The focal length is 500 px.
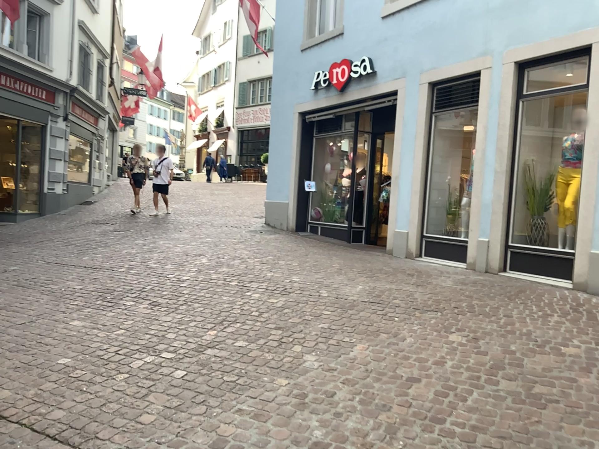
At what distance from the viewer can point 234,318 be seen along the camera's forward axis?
4.38 m

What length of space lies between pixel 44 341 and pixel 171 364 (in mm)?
1204

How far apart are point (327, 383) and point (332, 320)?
3.99 ft

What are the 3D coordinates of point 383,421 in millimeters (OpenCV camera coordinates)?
(468, 1032, 2629)

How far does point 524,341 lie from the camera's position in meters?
3.71

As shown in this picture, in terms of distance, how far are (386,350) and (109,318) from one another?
2.46 meters

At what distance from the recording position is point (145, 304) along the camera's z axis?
4863mm

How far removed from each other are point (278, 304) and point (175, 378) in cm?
169

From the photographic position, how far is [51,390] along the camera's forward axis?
10.1 ft

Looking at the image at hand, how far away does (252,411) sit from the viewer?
275 centimetres

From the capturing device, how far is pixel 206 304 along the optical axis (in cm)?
481

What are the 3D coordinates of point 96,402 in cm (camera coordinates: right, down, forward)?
(-116, 103, 291)

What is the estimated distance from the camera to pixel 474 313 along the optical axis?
4418mm

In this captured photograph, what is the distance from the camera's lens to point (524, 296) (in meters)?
4.92

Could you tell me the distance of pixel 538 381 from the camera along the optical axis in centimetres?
307

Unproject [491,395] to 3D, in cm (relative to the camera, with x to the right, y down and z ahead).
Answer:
(114, 99, 290)
